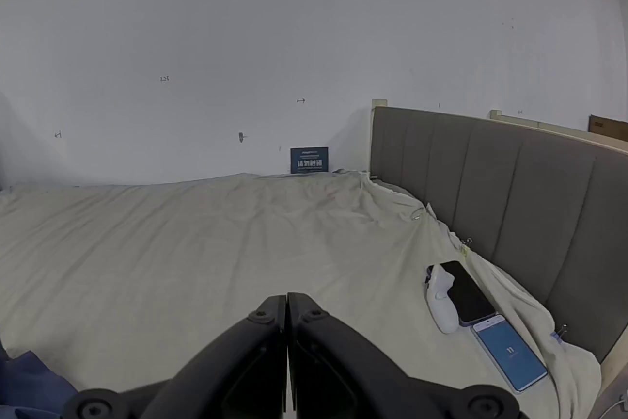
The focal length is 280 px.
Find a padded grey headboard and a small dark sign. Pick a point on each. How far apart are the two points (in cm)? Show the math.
Padded grey headboard: pixel (523, 206), depth ~ 38.8 cm
Small dark sign: pixel (306, 160), depth ~ 127.9 cm
Difference across the image ~ 38.0 cm
Depth difference = 127.9 - 38.8 = 89.1 cm
Distance = sqrt(difference across the image**2 + depth difference**2) = sqrt(38.0**2 + 89.1**2) = 96.9 cm
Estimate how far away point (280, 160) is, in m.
1.26
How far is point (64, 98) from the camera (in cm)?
102.7
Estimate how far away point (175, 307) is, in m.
0.43
